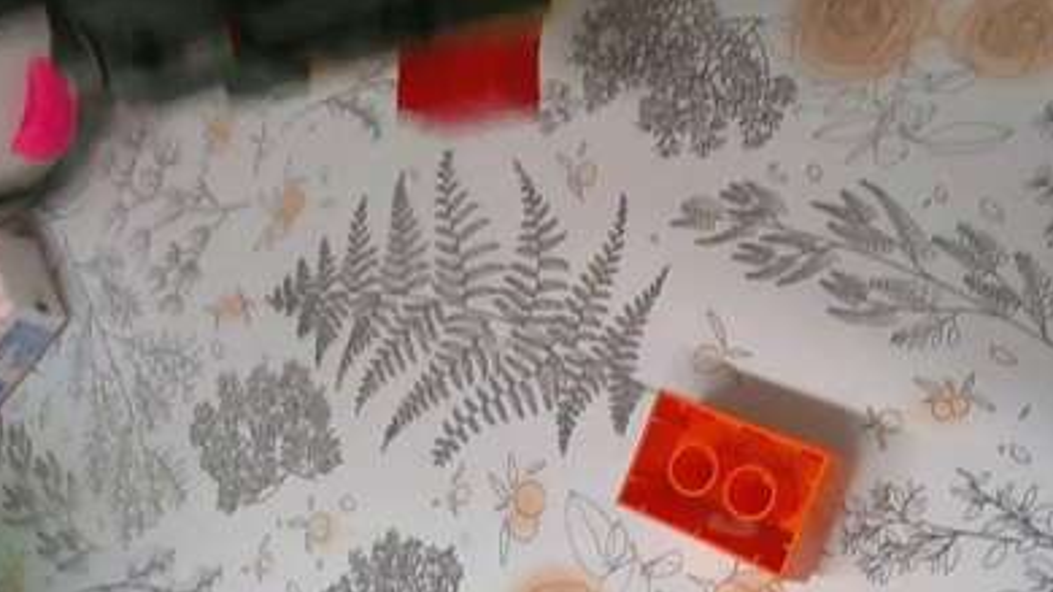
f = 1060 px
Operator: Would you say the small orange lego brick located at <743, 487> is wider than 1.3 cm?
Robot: yes
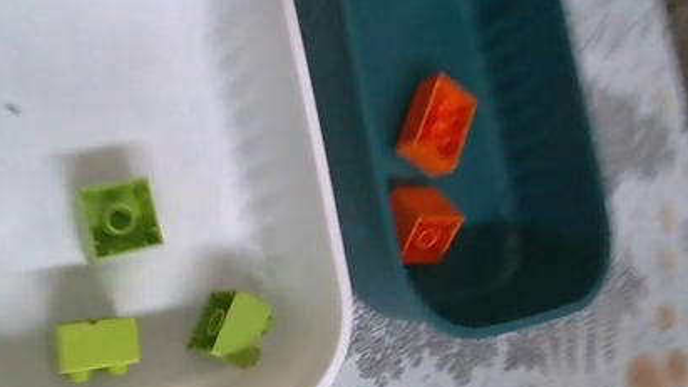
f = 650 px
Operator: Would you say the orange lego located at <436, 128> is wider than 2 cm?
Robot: yes
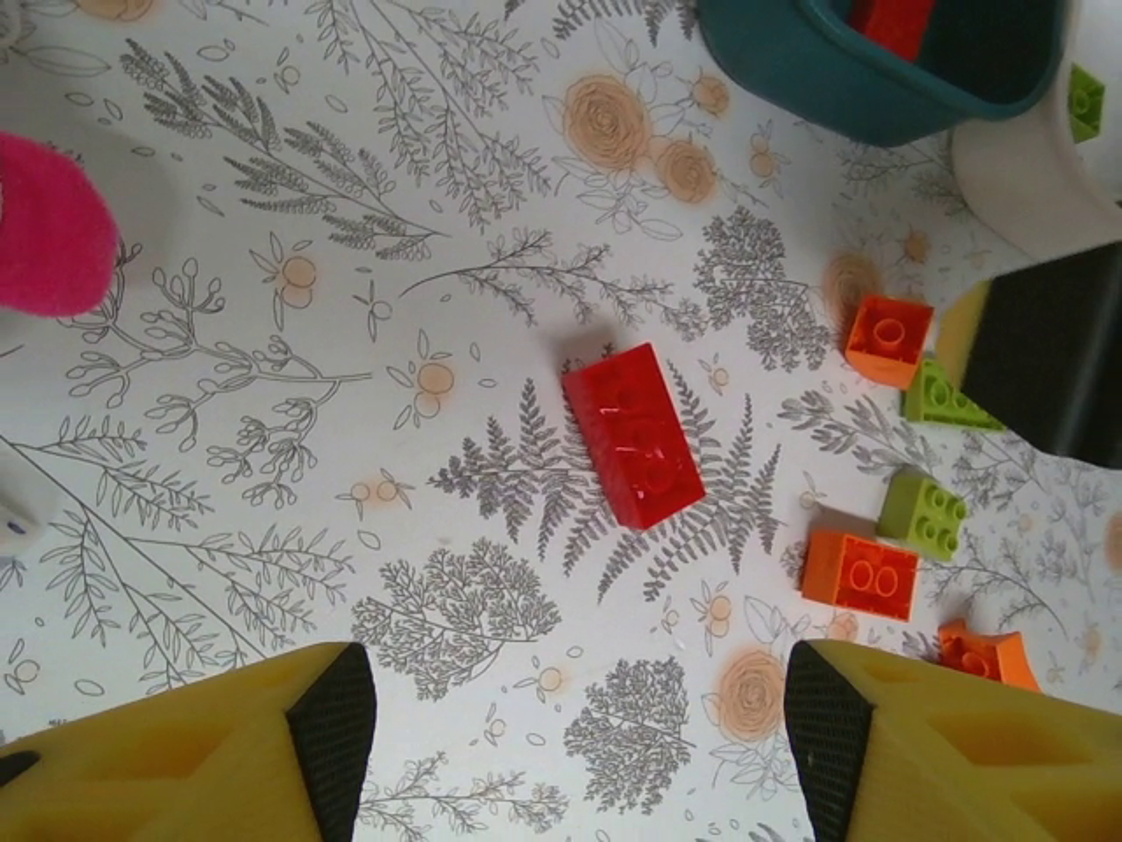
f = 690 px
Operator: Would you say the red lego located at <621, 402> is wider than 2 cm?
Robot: yes
